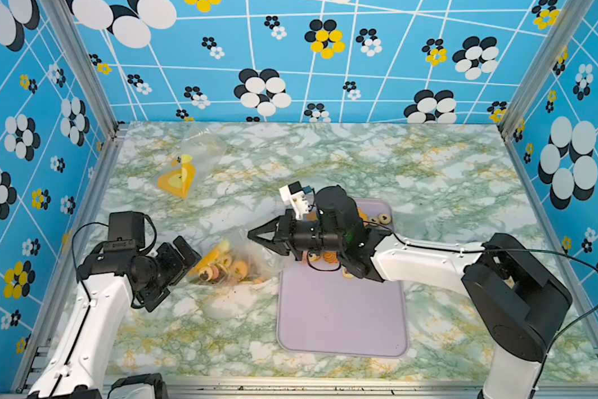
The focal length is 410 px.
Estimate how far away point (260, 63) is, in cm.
111.8
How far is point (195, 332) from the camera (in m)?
0.861
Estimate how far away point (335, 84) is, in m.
1.162
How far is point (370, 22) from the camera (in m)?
1.017
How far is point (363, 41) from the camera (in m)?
1.060
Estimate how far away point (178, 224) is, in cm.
102.4
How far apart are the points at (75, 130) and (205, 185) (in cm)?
37.1
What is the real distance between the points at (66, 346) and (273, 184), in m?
0.690
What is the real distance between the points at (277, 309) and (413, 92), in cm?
71.9
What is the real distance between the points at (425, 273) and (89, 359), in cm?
43.9
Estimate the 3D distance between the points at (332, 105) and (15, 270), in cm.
87.8
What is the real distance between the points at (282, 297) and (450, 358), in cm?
35.6
